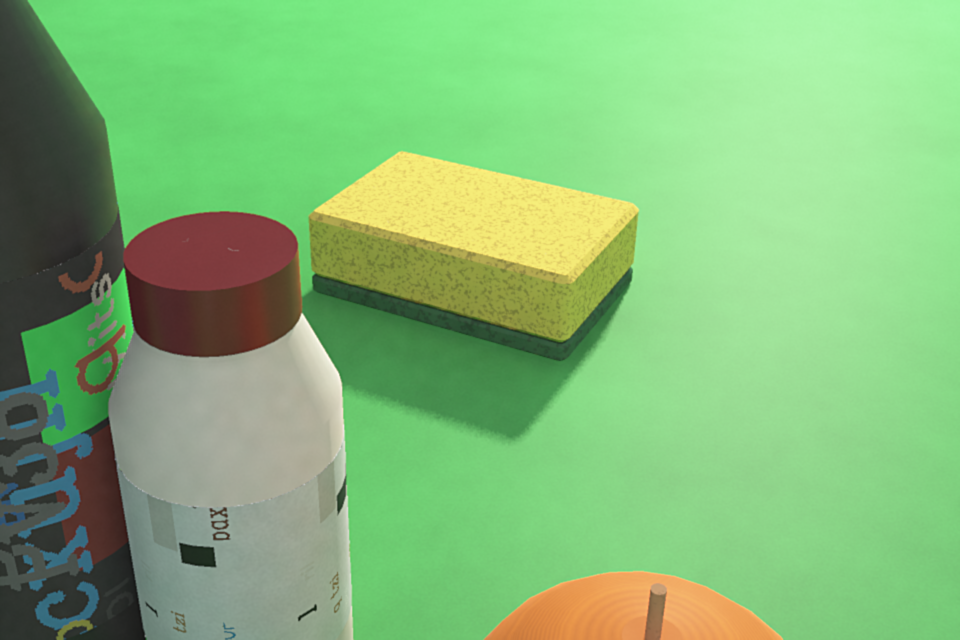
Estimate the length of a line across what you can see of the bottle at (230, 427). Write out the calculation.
Real size ≈ 4.1 cm
Endpoints: (112, 433), (342, 422)
Size in pixels = sqrt((342 - 112)^2 + (433 - 422)^2) = 230 px
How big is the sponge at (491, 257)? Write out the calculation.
Real size ≈ 10.5 cm
Endpoints: (308, 217), (625, 288)
Size in pixels = sqrt((625 - 308)^2 + (288 - 217)^2) = 325 px
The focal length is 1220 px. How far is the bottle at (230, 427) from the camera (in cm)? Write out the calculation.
Distance from the camera = focal length * real size / size in pixels = 1220 * 4.1 / 230 = 21.7 cm
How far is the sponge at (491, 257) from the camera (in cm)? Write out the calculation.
Distance from the camera = focal length * real size / size in pixels = 1220 * 10.5 / 325 = 39.4 cm
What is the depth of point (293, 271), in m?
0.211
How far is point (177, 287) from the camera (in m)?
0.200
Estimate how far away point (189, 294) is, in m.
0.200
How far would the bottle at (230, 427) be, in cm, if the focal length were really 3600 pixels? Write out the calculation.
Distance from the camera = focal length * real size / size in pixels = 3600 * 4.1 / 230 = 64.2 cm
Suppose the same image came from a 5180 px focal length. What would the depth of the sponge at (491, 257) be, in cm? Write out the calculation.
Distance from the camera = focal length * real size / size in pixels = 5180 * 10.5 / 325 = 167.4 cm
